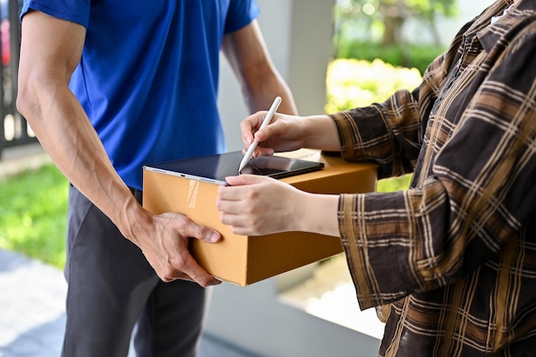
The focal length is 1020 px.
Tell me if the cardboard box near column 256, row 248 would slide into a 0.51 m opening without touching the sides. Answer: Yes.
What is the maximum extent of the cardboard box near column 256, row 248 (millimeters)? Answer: ~379 mm.
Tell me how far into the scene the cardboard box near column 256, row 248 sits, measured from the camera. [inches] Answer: ~63.8 in.
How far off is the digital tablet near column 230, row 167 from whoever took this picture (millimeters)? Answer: ~1725 mm.
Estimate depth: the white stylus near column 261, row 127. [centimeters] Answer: ~179.9 cm.
